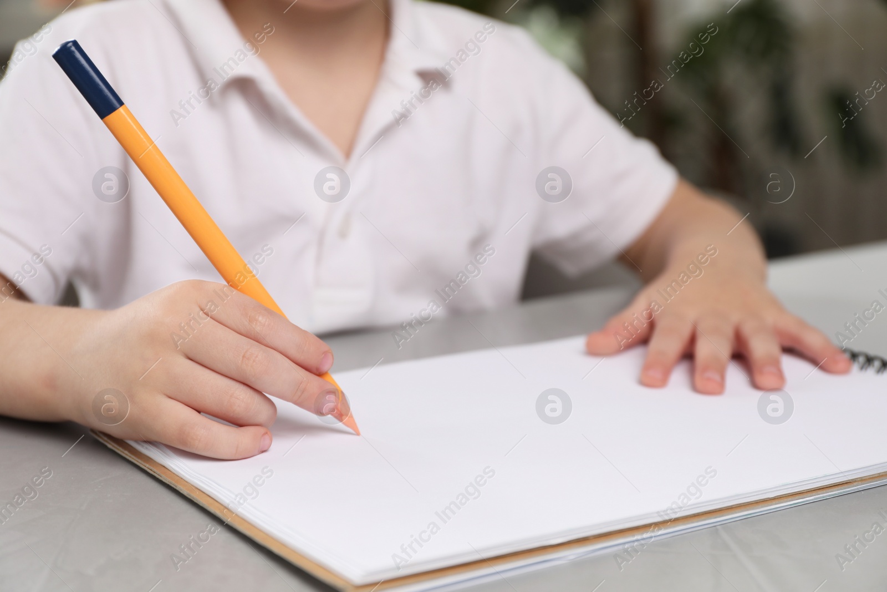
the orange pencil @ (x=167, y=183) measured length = 6 inches
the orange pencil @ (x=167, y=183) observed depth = 16 inches
